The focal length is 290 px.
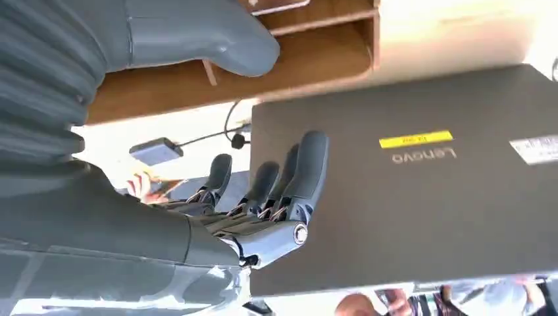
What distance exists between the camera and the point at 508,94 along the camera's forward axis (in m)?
0.329

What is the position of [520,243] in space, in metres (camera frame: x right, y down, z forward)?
(0.186, 0.064, 0.217)

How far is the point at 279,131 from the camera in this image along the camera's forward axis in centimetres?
35.3

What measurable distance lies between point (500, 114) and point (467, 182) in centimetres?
11.1

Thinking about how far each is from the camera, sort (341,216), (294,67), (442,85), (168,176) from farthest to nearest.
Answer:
(168,176), (442,85), (341,216), (294,67)

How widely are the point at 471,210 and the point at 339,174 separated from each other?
11.8 cm

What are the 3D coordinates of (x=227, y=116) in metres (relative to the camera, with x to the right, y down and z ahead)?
(-0.079, -0.067, 0.434)

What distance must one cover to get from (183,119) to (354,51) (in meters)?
0.324

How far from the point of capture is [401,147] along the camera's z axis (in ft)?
0.990

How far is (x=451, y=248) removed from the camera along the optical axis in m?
0.224

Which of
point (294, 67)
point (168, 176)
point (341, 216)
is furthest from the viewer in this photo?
point (168, 176)

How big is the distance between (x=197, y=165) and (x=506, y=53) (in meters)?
0.518

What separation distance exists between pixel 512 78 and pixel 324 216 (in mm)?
300

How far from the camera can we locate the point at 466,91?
1.127 ft

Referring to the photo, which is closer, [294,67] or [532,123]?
[294,67]

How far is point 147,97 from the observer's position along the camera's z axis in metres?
0.185

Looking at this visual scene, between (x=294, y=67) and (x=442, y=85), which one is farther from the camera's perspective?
(x=442, y=85)

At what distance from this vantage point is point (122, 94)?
0.619 feet

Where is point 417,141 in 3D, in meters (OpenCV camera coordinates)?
(0.148, -0.020, 0.303)

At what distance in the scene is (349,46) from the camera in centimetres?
17.6

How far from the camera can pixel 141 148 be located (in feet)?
1.547

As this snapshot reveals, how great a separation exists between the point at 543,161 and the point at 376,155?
14.7 centimetres

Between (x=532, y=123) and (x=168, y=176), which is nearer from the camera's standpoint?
(x=532, y=123)
